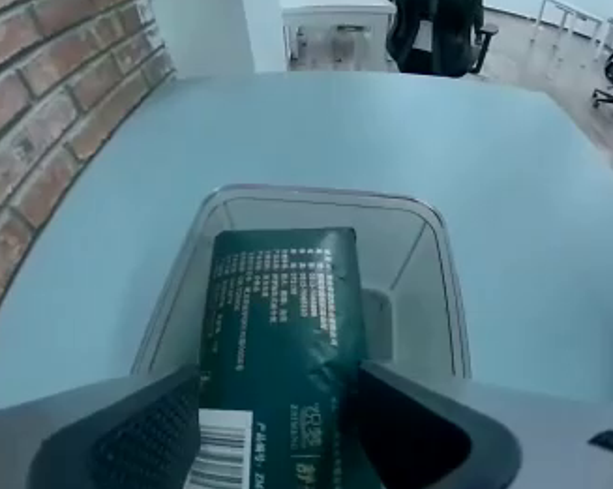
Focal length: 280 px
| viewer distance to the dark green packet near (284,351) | 9.8 cm |
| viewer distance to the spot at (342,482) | 8.3 cm |
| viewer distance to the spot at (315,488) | 7.9 cm |
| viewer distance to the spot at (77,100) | 29.9 cm |
